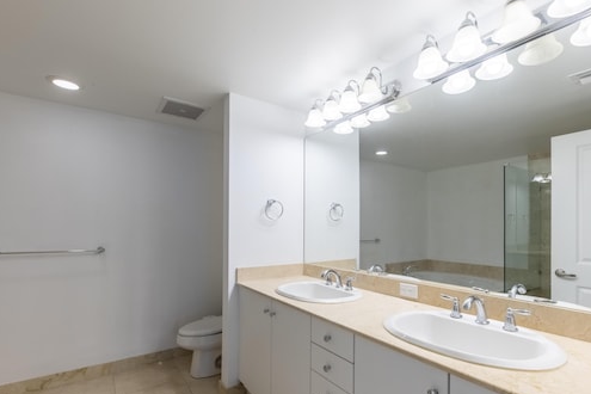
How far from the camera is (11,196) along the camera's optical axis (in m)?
2.41

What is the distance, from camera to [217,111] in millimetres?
2644

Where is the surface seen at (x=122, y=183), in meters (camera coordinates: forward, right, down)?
(2.81, -1.50, -0.11)

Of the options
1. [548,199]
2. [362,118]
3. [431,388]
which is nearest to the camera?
[431,388]

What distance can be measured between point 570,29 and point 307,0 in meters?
1.05

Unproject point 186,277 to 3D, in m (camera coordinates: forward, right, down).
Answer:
(3.01, -1.04, 0.80)

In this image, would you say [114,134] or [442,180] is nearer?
[442,180]

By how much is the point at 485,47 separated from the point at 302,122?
4.95 ft

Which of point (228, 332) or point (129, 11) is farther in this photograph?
point (228, 332)

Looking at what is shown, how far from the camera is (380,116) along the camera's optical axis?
6.63 feet

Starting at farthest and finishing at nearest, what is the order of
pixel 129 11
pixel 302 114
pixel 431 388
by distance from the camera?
pixel 302 114
pixel 129 11
pixel 431 388

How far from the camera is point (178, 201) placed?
3040mm

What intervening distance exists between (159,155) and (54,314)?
4.99 feet

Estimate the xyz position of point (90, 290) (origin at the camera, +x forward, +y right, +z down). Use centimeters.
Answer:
(261, -168, 79)

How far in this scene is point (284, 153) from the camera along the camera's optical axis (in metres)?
2.51

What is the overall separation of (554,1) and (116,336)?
3.47 m

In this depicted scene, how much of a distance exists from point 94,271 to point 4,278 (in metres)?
0.53

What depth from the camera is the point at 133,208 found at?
2844mm

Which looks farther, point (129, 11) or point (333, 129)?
point (333, 129)

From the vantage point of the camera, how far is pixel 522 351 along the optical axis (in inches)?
39.9

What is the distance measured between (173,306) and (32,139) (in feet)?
5.72

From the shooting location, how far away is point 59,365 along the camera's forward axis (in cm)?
243

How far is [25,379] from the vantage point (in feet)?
7.61
